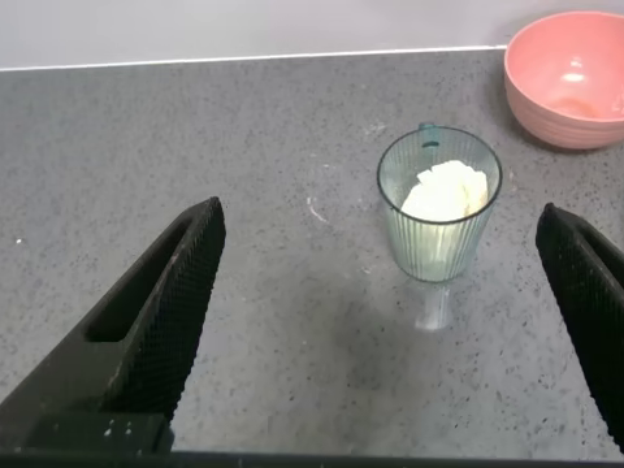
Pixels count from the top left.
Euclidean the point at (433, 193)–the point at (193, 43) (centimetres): 43.3
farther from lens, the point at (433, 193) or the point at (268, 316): point at (268, 316)
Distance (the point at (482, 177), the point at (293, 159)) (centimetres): 22.6
